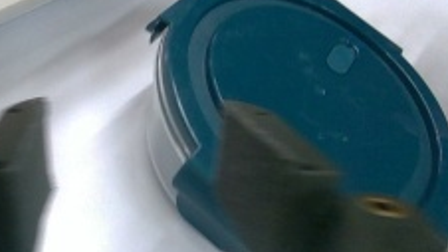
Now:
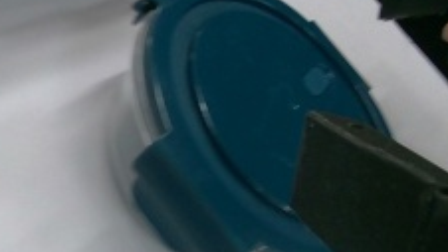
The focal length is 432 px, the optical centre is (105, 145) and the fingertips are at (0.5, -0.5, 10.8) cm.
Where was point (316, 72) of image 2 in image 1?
[340, 49]
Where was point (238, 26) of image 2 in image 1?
[252, 23]
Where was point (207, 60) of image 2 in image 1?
[224, 65]
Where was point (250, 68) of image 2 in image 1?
[272, 63]
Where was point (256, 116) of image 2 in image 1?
[285, 109]
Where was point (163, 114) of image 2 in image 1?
[190, 129]
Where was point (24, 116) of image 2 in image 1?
[69, 146]
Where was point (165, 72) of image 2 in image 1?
[186, 88]
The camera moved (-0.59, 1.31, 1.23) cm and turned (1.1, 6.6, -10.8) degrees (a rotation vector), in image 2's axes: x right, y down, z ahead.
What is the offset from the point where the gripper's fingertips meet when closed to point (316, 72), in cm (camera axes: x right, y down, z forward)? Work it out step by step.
In image 1: (340, 49)
Lens distortion: small
Without the rotation = (340, 49) rotated by (-1.1, -6.6, 10.8) degrees = (291, 101)
Shift in y = 101 - 72 = 29 px
Pixels from centre = 101 - 145 = -44 px
Depth = (focal length × move down - pixels from centre × move ahead) / shift = (432 × 1.31 - (-44) × 1.23) / 29 = (565.92 - (-54.12)) / 29 = 620.04 / 29 = 21.4 cm
Right of the camera = (x - centre x) × depth / focal length = (316 - 105) × 21.4 / 432 = 10.5 cm
Down from the camera = (y - centre y) × depth / focal length = (72 - 145) × 21.4 / 432 = -3.6 cm
From the fingertips = (right, down, depth) - fingertips = (10.5, -3.6, 21.4) - (0.5, -0.5, 10.8) = (10.0, -3.1, 10.6) cm
Between the fingers? no
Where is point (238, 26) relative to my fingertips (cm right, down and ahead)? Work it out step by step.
In image 1: (252, 23)
Lens distortion: small
Without the rotation = (252, 23) rotated by (-1.1, -6.6, 10.8) degrees = (217, 60)
Shift in y = 60 - 26 = 34 px
Pixels from centre = 60 - 145 = -85 px
Depth = (focal length × move down - pixels from centre × move ahead) / shift = (432 × 1.31 - (-85) × 1.23) / 34 = (565.92 - (-104.55)) / 34 = 670.47 / 34 = 19.7 cm
Right of the camera = (x - centre x) × depth / focal length = (238 - 105) × 19.7 / 432 = 6.1 cm
Down from the camera = (y - centre y) × depth / focal length = (26 - 145) × 19.7 / 432 = -5.4 cm
From the fingertips = (right, down, depth) - fingertips = (6.1, -5.4, 19.7) - (0.5, -0.5, 10.8) = (5.6, -4.9, 8.9) cm
Between the fingers? no
